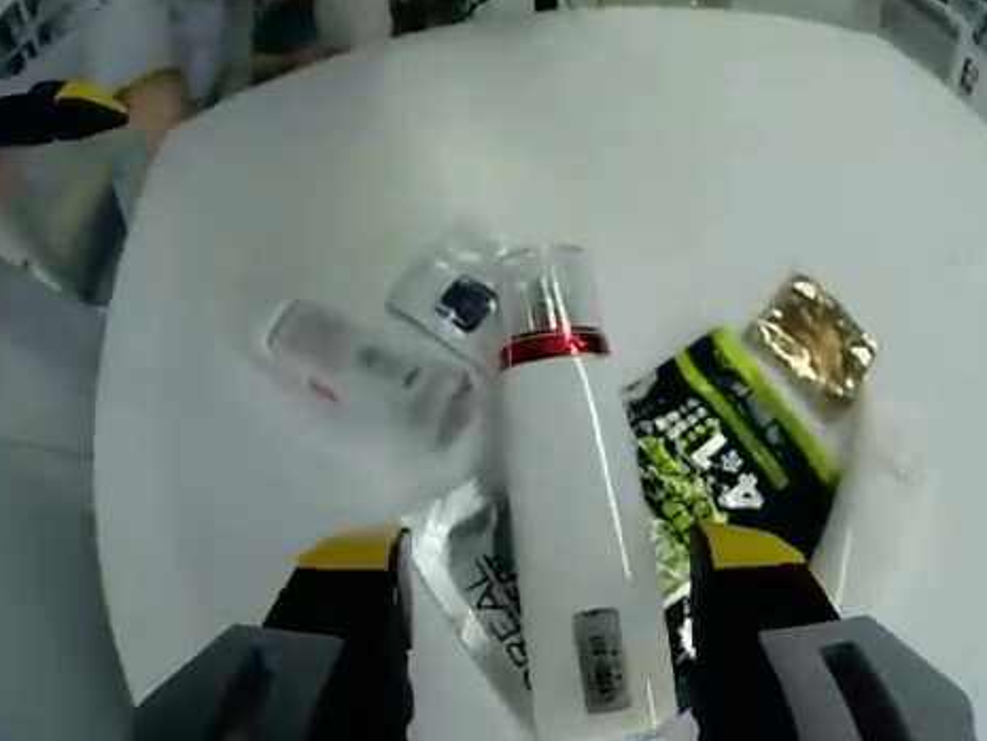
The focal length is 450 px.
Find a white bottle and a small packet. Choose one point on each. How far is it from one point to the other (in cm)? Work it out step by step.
White bottle: pixel (603, 684), depth: about 8.9 cm
Small packet: pixel (805, 332), depth: about 19.6 cm
Gap in the image plane: about 14.5 cm
Depth gap = 19.6 - 8.9 = 10.7 cm
Straight-line distance = sqrt(gap in the image plane^2 + depth gap^2) = sqrt(14.5^2 + 10.7^2) = 18.0 cm
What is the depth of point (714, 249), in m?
0.223
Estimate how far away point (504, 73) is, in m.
0.316
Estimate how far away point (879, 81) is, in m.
0.410
